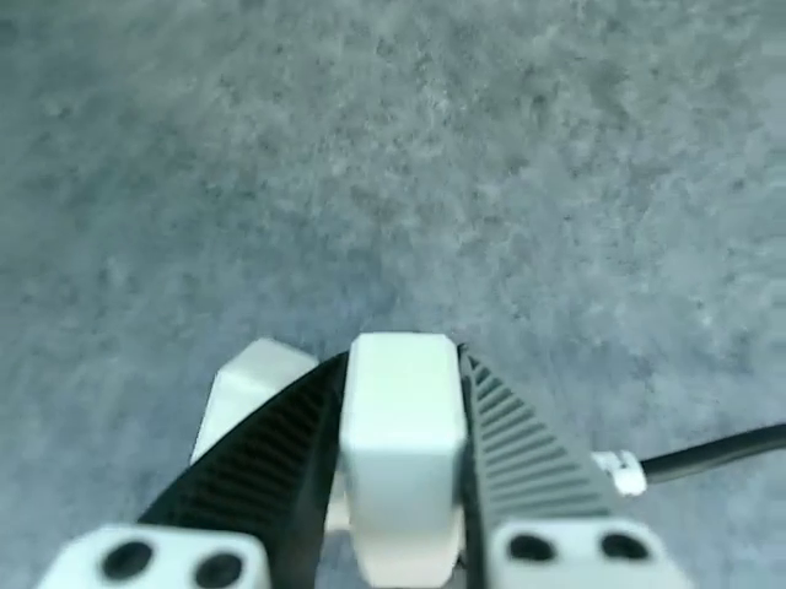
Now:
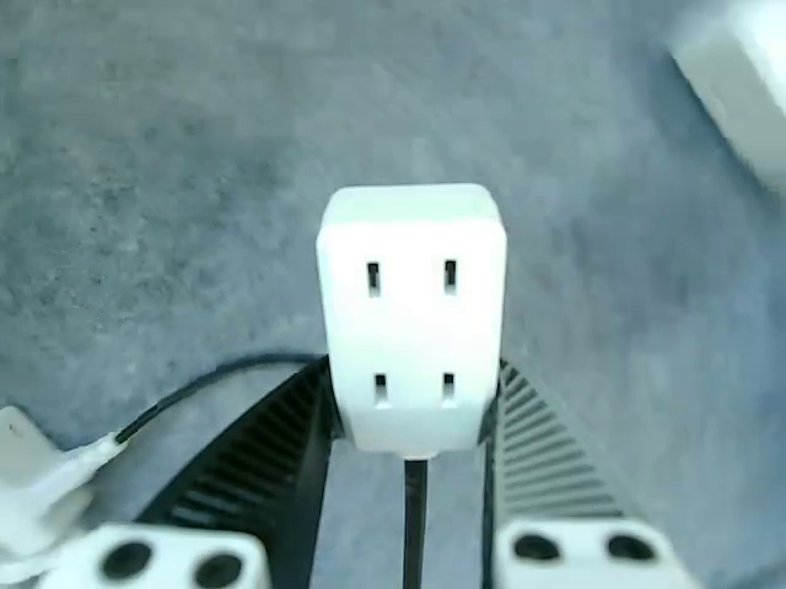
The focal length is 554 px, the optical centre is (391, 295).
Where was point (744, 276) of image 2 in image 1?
out of view
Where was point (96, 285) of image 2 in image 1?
[717, 186]
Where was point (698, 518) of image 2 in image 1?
out of view
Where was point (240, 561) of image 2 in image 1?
on the gripper
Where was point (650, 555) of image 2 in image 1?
on the gripper
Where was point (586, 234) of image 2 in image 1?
out of view
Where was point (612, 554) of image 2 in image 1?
on the gripper
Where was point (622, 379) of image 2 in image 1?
out of view
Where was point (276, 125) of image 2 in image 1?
out of view
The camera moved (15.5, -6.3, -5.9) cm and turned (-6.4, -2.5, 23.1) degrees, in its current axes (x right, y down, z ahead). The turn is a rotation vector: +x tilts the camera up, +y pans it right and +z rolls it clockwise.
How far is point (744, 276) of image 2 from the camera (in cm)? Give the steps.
Match in image 1: out of view, so can't triangulate
Estimated depth ≈ 15.8 cm
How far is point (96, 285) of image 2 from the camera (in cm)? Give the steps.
Match in image 1: (717, 186)
Lens distortion: small
Without the rotation = (717, 186) rotated by (6.4, 2.5, -23.1) degrees = (677, -16)
Parallax in x = 677 − 96 = 581 px
Pixels from centre = 677 − 391 = 286 px
Depth = (focal length × move right − pixels from centre × move ahead) / parallax = (554 × 15.5 − 286 × (-5.9)) / 581 = (8587 − (-1687.4)) / 581 = 10274.4 / 581 = 17.7 cm
